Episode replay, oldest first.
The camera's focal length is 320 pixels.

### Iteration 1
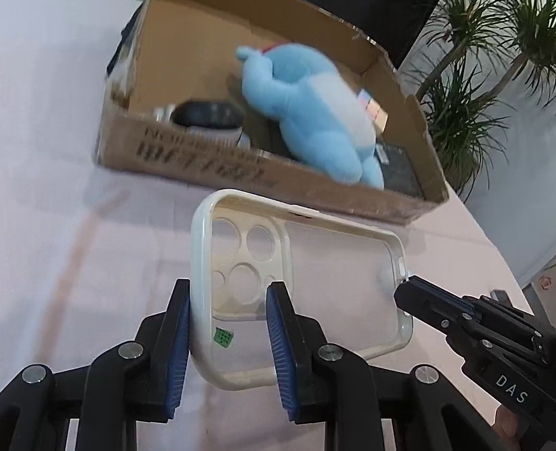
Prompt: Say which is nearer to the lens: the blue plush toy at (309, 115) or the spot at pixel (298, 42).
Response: blue plush toy at (309, 115)

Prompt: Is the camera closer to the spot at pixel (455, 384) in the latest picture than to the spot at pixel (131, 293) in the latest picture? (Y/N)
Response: N

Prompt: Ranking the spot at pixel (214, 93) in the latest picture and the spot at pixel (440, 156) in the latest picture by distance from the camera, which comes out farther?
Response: spot at pixel (440, 156) in the latest picture


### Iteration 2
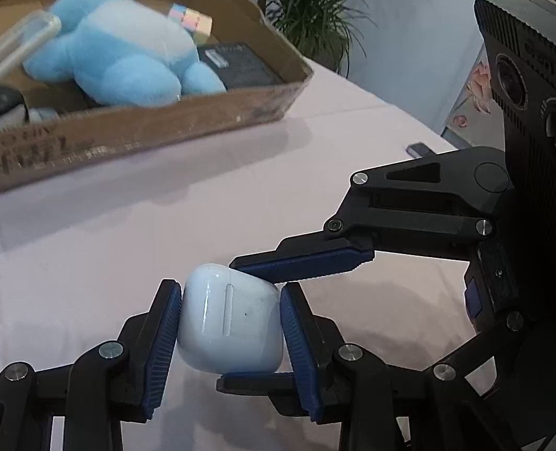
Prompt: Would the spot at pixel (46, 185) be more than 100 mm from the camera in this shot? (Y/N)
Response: Y

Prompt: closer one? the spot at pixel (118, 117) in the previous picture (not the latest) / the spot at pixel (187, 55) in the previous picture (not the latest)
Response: spot at pixel (118, 117) in the previous picture (not the latest)

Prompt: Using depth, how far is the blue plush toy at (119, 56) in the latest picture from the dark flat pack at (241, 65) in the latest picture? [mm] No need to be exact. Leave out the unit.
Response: 181

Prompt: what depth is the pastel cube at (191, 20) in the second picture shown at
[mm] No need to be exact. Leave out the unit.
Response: 320

